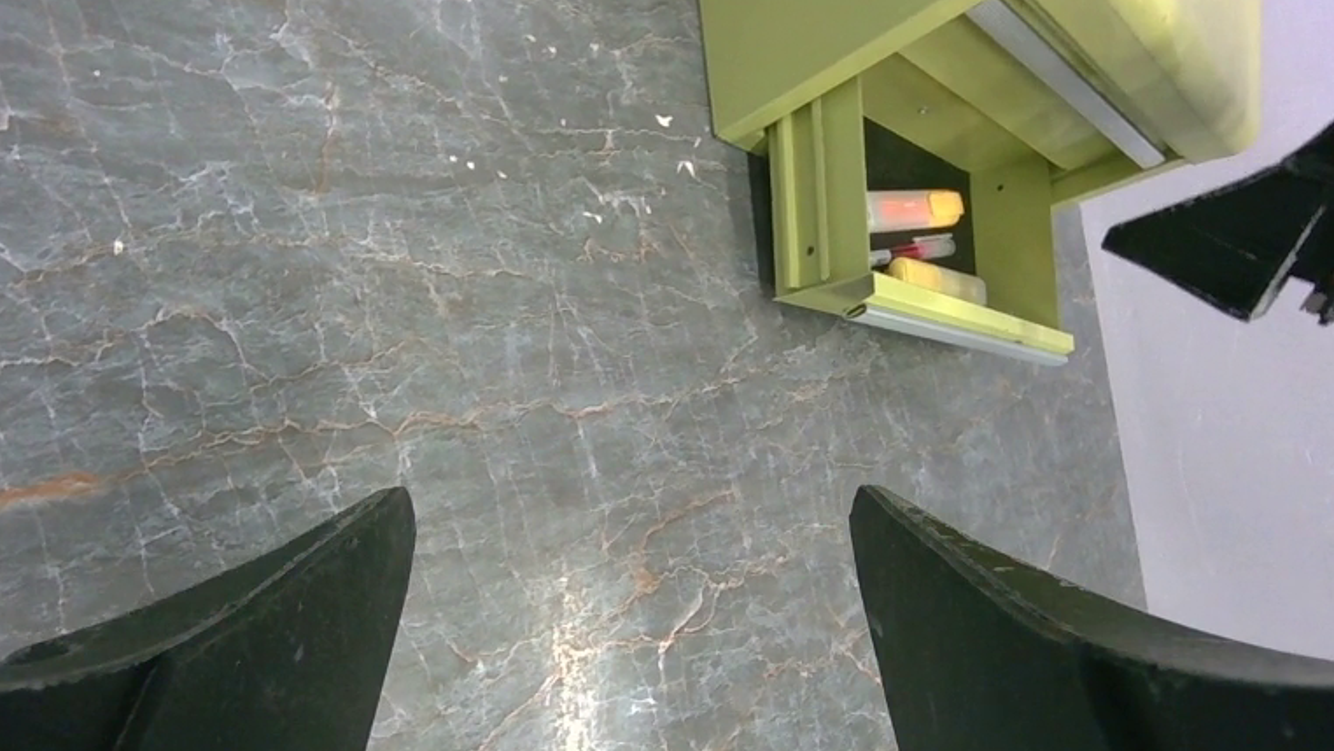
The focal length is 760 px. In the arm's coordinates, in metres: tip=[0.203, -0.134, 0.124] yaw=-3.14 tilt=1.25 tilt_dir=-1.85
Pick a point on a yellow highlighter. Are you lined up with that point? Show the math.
Yellow highlighter: at (900, 209)
Where the gripper would land if it went straight down: (384, 550)
Gap right in the picture ≈ 0.275 m
Gap up in the picture ≈ 0.208 m
Picture right, in the arm's axes = (cos(yaw), sin(yaw)) = (cos(-3.14), sin(-3.14)) = (-1.000, -0.002)
Picture up, in the arm's axes = (-sin(yaw), cos(yaw)) = (0.002, -1.000)
Move = gap right * picture right + gap up * picture up = 0.275 * (-1.000, -0.002) + 0.208 * (0.002, -1.000) = (-0.275, -0.209) m
Target = tip + move = (0.203, -0.134) + (-0.275, -0.209) = (-0.072, -0.343) m
Length of the move = sqrt((-0.275)^2 + (-0.209)^2) = 0.345 m
Lined up (within 0.02 m)? 0.345 >= 0.02, so no
